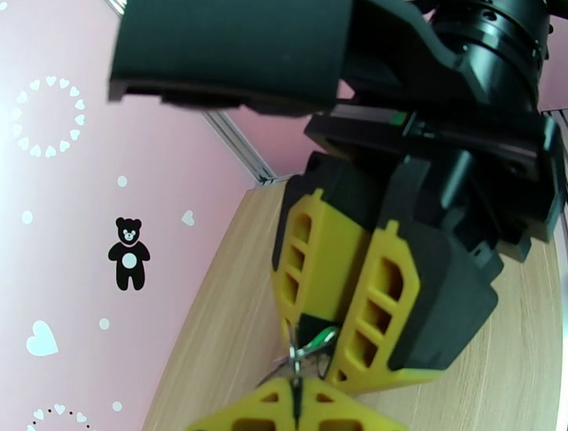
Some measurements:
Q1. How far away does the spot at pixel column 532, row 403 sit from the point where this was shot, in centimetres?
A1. 22.5 centimetres

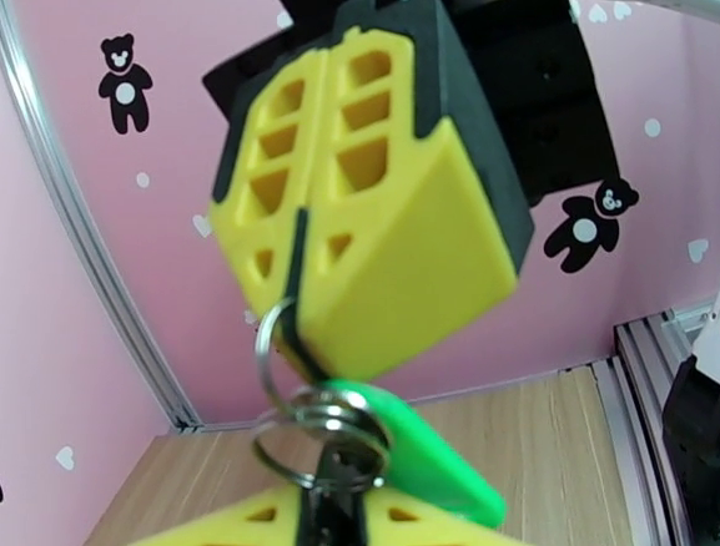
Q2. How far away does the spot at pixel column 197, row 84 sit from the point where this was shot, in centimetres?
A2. 63.5 centimetres

